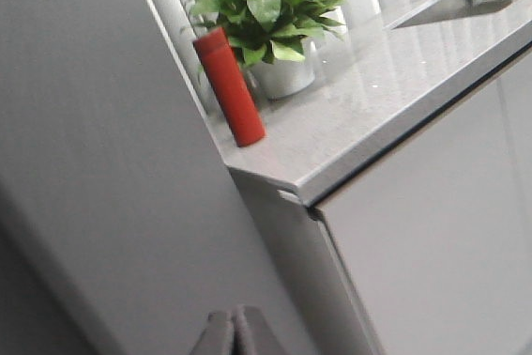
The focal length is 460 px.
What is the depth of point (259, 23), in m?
1.120
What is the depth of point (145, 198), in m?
0.583
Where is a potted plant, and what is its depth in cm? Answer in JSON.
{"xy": [266, 20], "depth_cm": 110.9}
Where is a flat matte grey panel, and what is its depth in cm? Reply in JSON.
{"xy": [100, 167], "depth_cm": 54.0}
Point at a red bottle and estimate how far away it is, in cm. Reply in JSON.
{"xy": [229, 86], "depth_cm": 91.8}
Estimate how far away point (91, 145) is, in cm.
53.2
